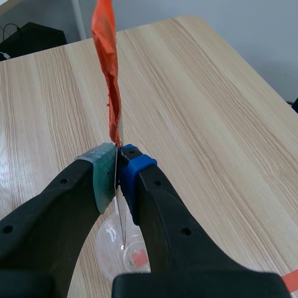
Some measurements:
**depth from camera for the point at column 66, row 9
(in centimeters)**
In this image, the depth of the point at column 66, row 9 is roughly 118.2 centimeters.

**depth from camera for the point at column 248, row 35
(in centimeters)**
In this image, the depth of the point at column 248, row 35 is roughly 87.7 centimeters.

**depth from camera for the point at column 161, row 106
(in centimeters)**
In this image, the depth of the point at column 161, row 106 is roughly 51.4 centimeters.

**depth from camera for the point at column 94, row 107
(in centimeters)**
In this image, the depth of the point at column 94, row 107 is roughly 51.6 centimeters.

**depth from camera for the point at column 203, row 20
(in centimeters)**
In this image, the depth of the point at column 203, row 20 is roughly 68.7 centimeters.

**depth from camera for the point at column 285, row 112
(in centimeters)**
In this image, the depth of the point at column 285, row 112 is roughly 49.8 centimeters.

